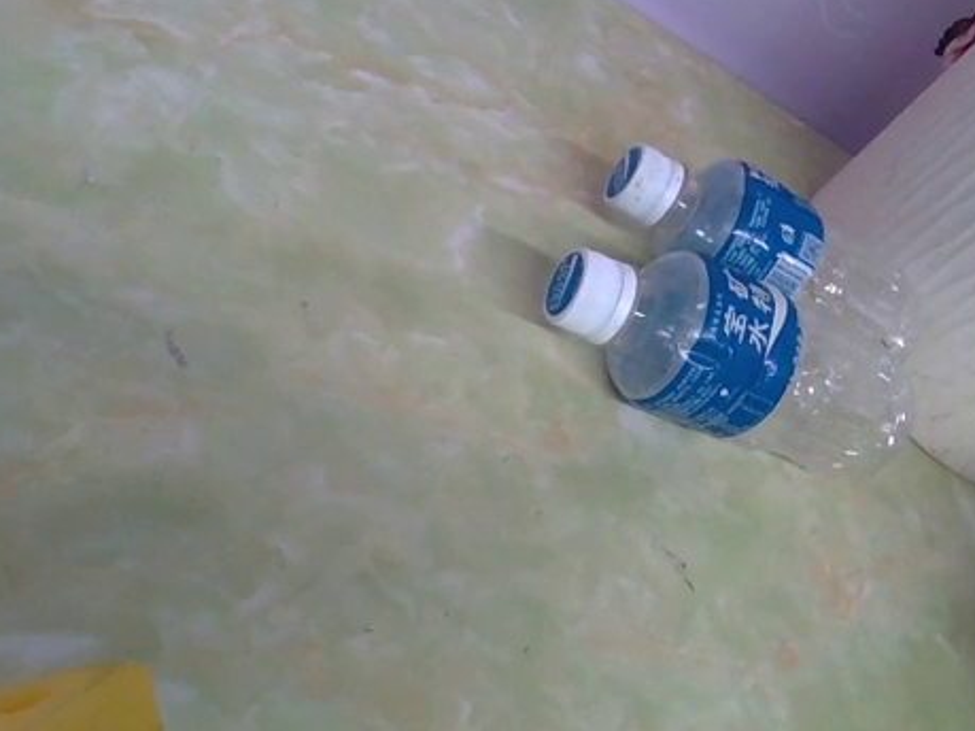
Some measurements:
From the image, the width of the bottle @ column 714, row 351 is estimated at 0.06 m.
